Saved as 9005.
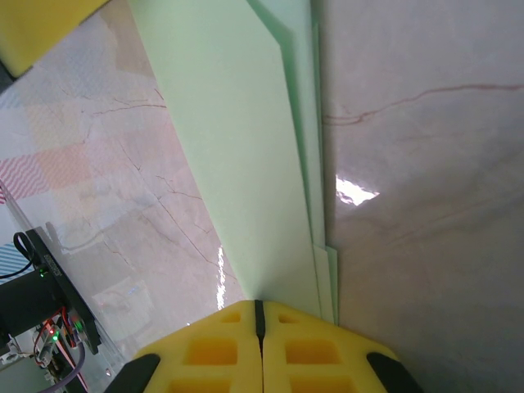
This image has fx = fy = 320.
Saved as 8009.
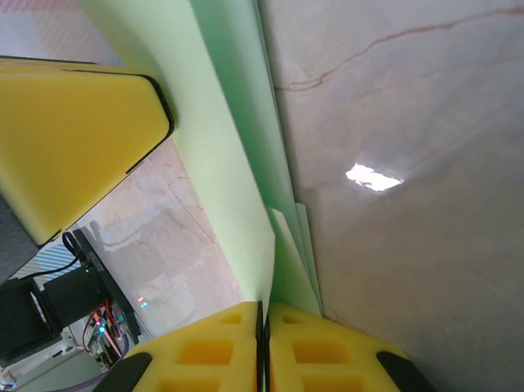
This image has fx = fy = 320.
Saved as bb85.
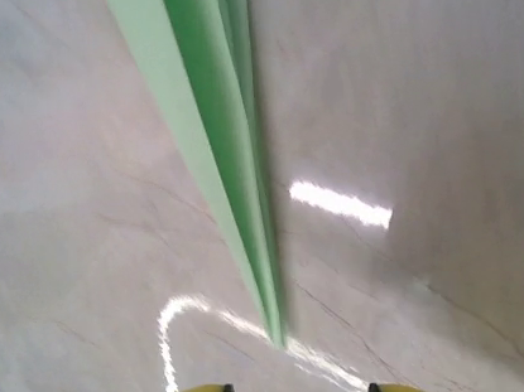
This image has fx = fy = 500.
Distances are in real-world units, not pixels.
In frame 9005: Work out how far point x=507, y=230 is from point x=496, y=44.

1.0 in.

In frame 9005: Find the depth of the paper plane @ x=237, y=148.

3.0 in.

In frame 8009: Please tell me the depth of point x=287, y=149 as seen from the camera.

2.6 in.

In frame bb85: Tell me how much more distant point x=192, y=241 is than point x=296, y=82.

1.5 in.

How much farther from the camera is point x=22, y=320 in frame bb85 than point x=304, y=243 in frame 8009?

6.5 in.

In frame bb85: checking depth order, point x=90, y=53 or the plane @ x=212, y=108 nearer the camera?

The plane @ x=212, y=108.

